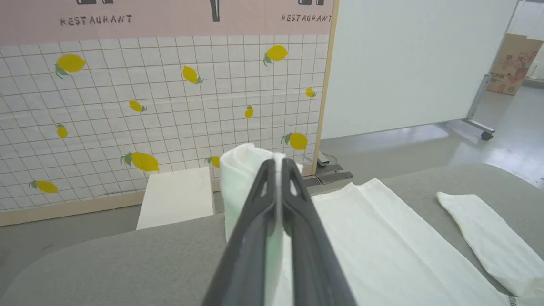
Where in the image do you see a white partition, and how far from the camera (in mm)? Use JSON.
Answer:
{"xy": [418, 59], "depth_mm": 1168}

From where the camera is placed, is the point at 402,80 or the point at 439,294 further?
the point at 402,80

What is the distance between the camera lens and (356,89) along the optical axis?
1159 millimetres

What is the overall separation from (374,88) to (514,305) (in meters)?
1.05

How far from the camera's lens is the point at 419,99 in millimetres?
1315

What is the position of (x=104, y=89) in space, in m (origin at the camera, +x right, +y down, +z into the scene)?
(-0.507, -0.193, 0.687)

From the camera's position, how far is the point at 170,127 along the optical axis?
810 millimetres

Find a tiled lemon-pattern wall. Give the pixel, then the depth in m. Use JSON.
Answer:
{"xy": [155, 106], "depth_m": 0.759}

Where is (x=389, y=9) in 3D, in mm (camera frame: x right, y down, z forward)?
(503, -617, 988)

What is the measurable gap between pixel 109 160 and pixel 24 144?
0.802ft

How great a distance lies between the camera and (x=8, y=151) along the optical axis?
0.69 m

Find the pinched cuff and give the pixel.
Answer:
(238,170)

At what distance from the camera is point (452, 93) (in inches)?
53.87

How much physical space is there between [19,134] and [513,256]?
1.24 m

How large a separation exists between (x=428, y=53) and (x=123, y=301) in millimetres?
1489

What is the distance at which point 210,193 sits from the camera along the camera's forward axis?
81.4 cm

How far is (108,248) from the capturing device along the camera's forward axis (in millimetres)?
395

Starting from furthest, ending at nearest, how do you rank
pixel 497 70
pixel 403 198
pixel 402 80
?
pixel 497 70 > pixel 402 80 > pixel 403 198

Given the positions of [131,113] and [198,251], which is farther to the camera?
[131,113]

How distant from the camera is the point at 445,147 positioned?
53.84 inches
